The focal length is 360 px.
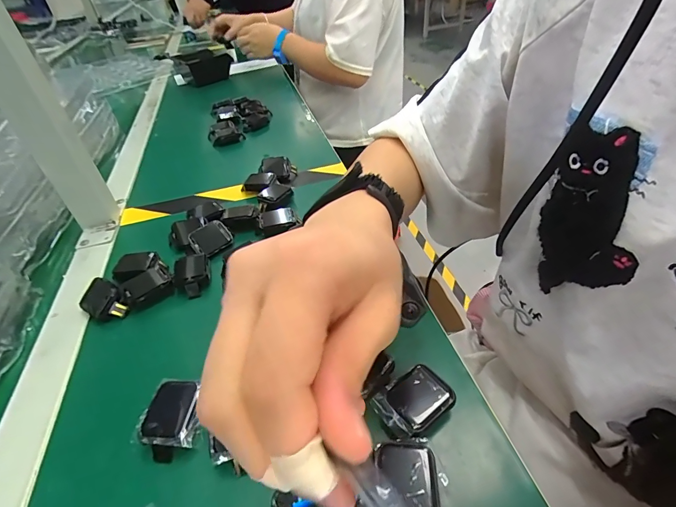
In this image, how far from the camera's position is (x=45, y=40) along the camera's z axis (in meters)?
1.51

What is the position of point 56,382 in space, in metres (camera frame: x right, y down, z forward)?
(-0.224, 0.103, 0.289)

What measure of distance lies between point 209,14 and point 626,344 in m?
1.82

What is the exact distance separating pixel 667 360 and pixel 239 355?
0.21 m

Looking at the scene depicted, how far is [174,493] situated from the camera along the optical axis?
22.2 centimetres

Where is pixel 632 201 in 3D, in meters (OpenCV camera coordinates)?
(0.148, -0.026, 0.183)

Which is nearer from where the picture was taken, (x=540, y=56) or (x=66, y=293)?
(x=540, y=56)

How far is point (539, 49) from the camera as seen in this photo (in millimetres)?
219

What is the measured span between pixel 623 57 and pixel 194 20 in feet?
5.55

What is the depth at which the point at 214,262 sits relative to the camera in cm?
38.3

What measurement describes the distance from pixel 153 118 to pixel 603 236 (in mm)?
788

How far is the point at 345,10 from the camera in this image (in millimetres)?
731

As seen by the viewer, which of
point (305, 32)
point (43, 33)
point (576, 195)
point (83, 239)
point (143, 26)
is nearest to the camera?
point (576, 195)

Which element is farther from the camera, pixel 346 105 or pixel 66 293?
pixel 346 105

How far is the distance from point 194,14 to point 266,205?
55.38 inches

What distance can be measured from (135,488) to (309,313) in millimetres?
214

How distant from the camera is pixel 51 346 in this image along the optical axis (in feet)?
1.03

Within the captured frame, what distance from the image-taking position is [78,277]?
38.4 cm

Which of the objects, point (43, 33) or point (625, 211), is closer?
point (625, 211)

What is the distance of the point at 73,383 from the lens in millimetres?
291

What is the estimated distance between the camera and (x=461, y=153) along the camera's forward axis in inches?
11.31

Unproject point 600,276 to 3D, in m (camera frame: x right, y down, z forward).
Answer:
(0.147, 0.013, 0.203)

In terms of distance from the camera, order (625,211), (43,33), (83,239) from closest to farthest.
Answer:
(625,211)
(83,239)
(43,33)
